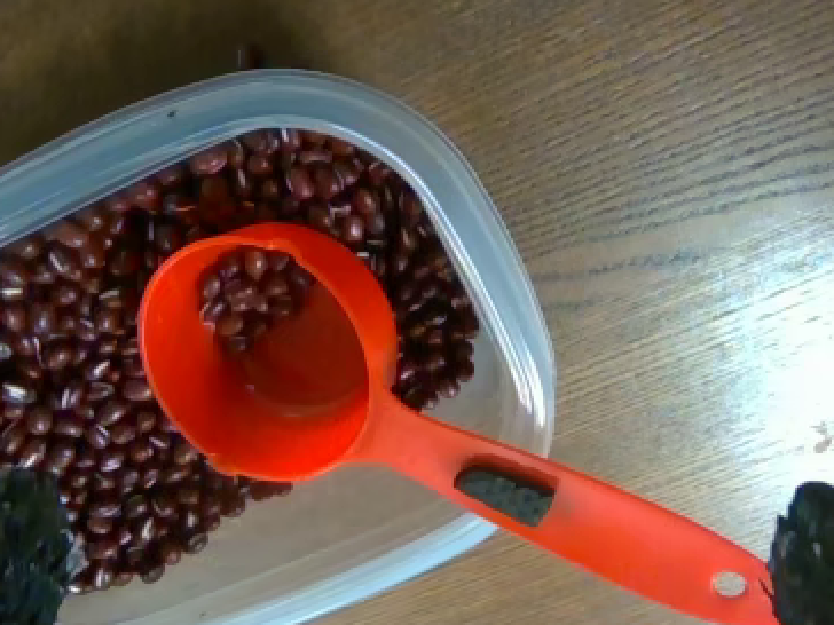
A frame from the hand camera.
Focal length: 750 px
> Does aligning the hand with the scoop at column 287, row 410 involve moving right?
nope
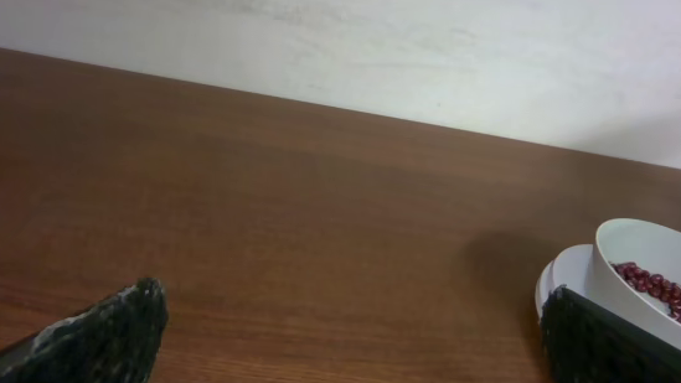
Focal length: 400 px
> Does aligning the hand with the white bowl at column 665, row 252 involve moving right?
yep
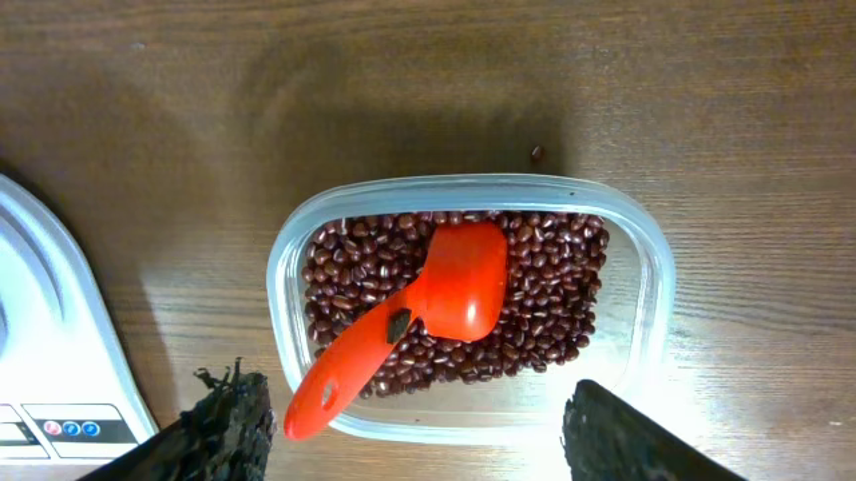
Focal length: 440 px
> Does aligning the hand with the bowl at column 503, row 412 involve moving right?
yep
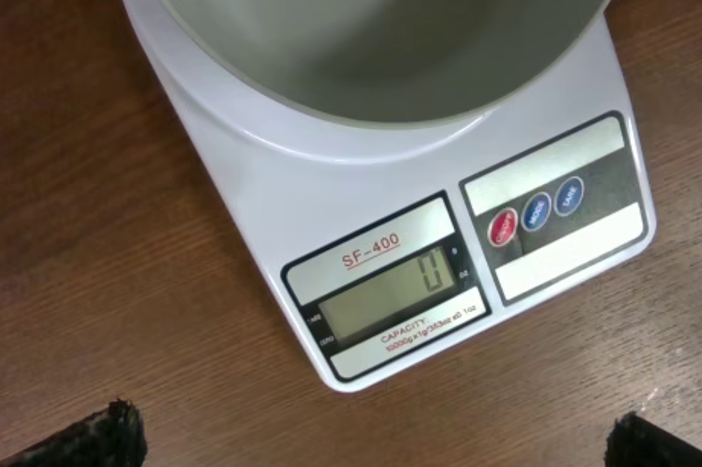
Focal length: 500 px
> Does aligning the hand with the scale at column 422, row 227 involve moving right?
yep
